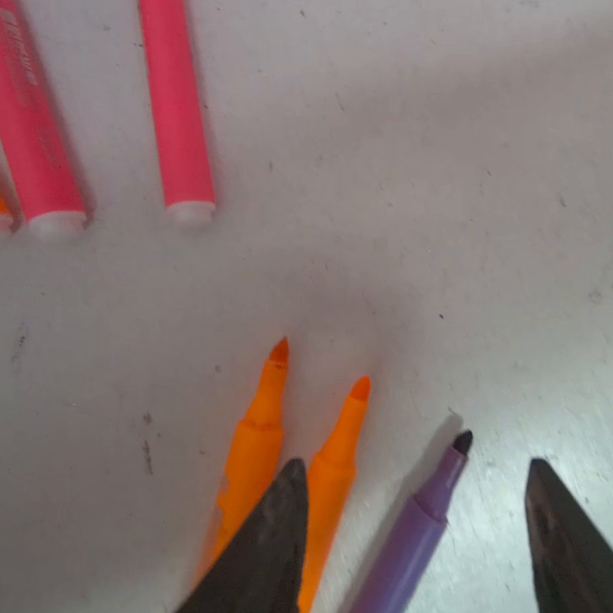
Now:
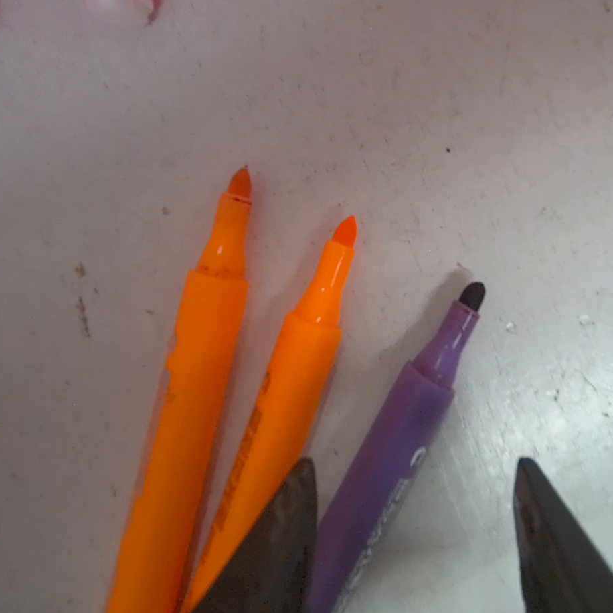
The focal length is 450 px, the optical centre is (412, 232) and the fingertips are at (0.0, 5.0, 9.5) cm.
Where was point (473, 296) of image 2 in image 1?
[463, 443]
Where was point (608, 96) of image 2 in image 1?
[564, 272]
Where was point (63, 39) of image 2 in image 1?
[143, 232]
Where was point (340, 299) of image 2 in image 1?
[356, 445]
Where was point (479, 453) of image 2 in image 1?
[466, 570]
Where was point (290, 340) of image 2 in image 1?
[316, 479]
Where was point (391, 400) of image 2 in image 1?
[397, 529]
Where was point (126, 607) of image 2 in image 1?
out of view
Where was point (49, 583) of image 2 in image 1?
out of view
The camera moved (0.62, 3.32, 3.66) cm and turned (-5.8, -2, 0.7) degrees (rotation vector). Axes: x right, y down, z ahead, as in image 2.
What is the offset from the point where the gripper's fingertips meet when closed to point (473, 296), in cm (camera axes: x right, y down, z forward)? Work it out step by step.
Same point in image 1: (463, 443)
Lens distortion: small, but non-square pixels can throw off triangulation
Depth by eye: about 12.0 cm
Right of the camera = (x - centre x) * depth / focal length = (473 - 412) * 12.0 / 450 = 1.6 cm
Down from the camera = (y - centre y) * depth / focal length = (296 - 232) * 12.0 / 450 = 1.7 cm
Offset = (right, down, depth) - fingertips = (1.6, 1.7, 12.0) - (0.0, 5.0, 9.5) = (1.6, -3.3, 2.5) cm
Between the fingers? no
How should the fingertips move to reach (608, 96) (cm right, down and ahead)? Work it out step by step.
Same point in image 1: (564, 272)
Lens distortion: small, but non-square pixels can throw off triangulation
Depth by eye: about 13.0 cm
Right of the camera: about 5.7 cm
Down from the camera: about -3.7 cm
Offset = (right, down, depth) - fingertips = (5.7, -3.7, 13.0) - (0.0, 5.0, 9.5) = (5.7, -8.7, 3.5) cm
Between the fingers? no
